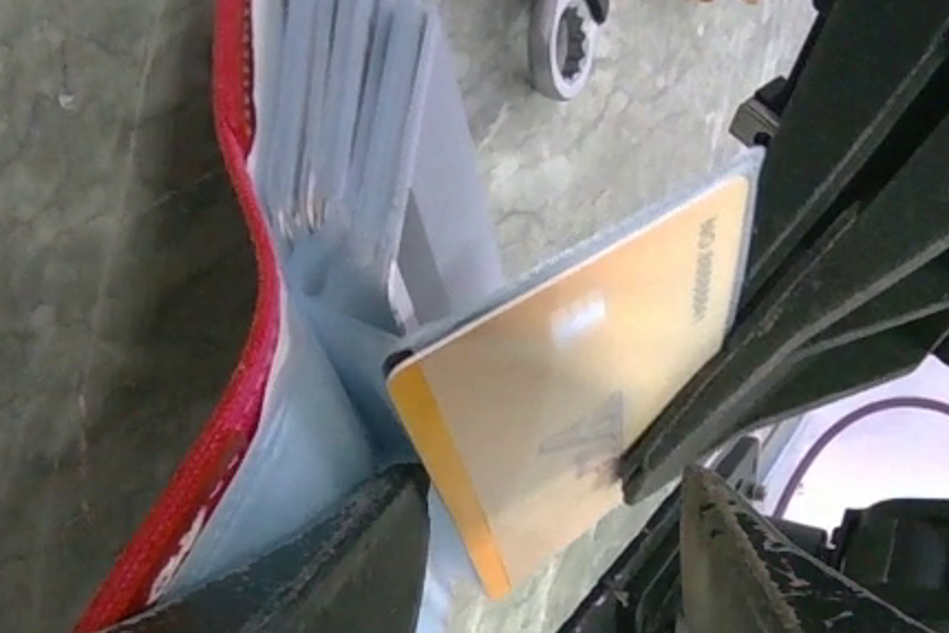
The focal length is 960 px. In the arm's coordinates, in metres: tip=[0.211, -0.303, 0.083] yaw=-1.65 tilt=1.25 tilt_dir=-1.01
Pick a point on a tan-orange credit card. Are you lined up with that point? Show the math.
Tan-orange credit card: pixel (530, 395)
Spot straight below the gripper: (519, 476)
Gap right in the image ≈ -0.009 m
Gap up in the image ≈ 0.016 m
Image right, in the arm's axes = (cos(yaw), sin(yaw)) = (cos(-1.65), sin(-1.65)) = (-0.079, -0.997)
Image up, in the arm's axes = (-sin(yaw), cos(yaw)) = (0.997, -0.079)
Move = gap right * image right + gap up * image up = -0.009 * (-0.079, -0.997) + 0.016 * (0.997, -0.079) = (0.017, 0.008) m
Goal = tip + move = (0.211, -0.303) + (0.017, 0.008) = (0.228, -0.295) m
Length of the move = sqrt(0.017^2 + 0.008^2) = 0.019 m
Lined up (within 0.02 m)? 0.019 < 0.02, so yes
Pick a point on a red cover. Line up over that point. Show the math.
Red cover: pixel (217, 451)
Spot straight below the gripper: (519, 476)
Gap right in the image ≈ -0.047 m
Gap up in the image ≈ 0.018 m
Image right, in the arm's axes = (cos(yaw), sin(yaw)) = (cos(-1.65), sin(-1.65)) = (-0.079, -0.997)
Image up, in the arm's axes = (-sin(yaw), cos(yaw)) = (0.997, -0.079)
Move = gap right * image right + gap up * image up = -0.047 * (-0.079, -0.997) + 0.018 * (0.997, -0.079) = (0.022, 0.045) m
Goal = tip + move = (0.211, -0.303) + (0.022, 0.045) = (0.233, -0.258) m
Length of the move = sqrt(0.022^2 + 0.045^2) = 0.050 m
Lined up to begin with (within 0.02 m)? 0.050 >= 0.02, so no
